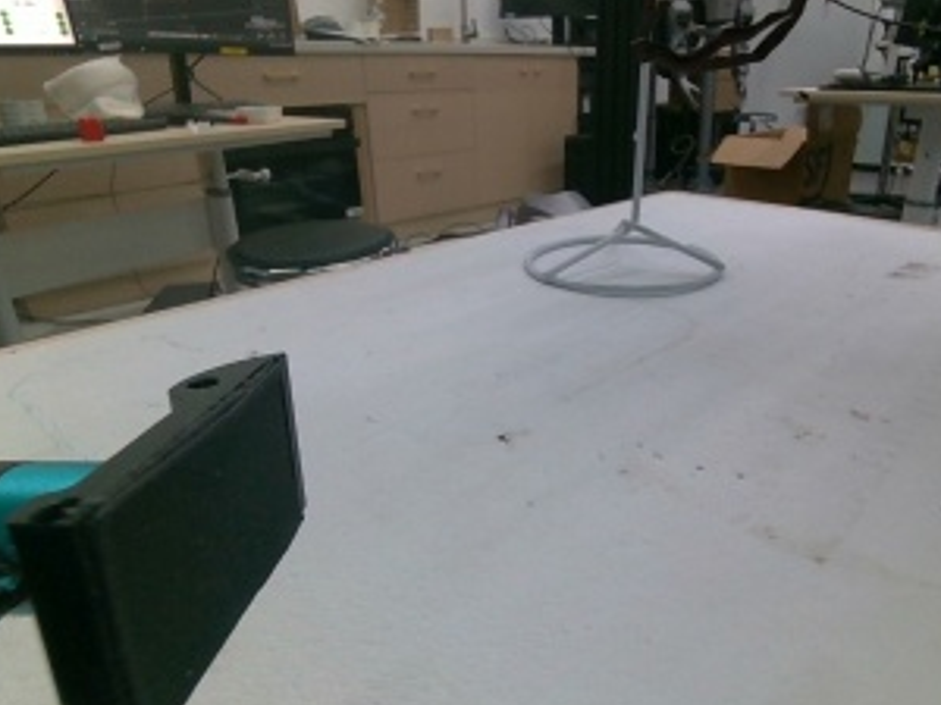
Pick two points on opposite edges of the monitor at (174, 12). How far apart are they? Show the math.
Real size ≈ 52.0 cm
Edge pixels: (70, 12), (290, 12)
Size in the image = 290 - 70 = 220 px
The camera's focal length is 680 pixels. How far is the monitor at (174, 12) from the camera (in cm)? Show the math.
Depth = focal length * real size / size in the image = 680 * 52.0 / 220 = 160.7 cm
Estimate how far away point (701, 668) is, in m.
0.163
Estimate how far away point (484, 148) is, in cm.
321.4
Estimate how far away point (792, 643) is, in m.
0.170
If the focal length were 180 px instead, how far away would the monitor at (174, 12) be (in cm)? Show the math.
Depth = focal length * real size / size in the image = 180 * 52.0 / 220 = 42.5 cm
